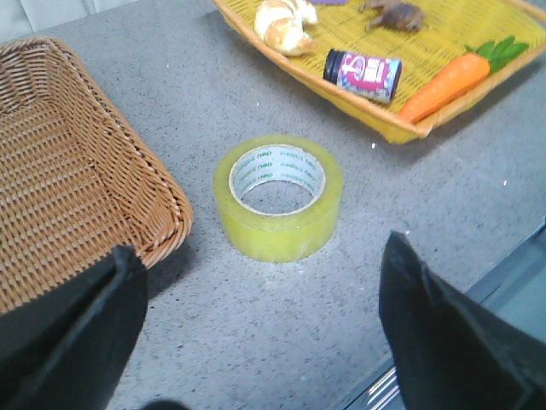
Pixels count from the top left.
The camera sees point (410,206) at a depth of 39cm.
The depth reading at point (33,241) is 36cm.
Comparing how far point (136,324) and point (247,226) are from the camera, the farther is point (247,226).
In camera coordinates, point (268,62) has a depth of 55cm.
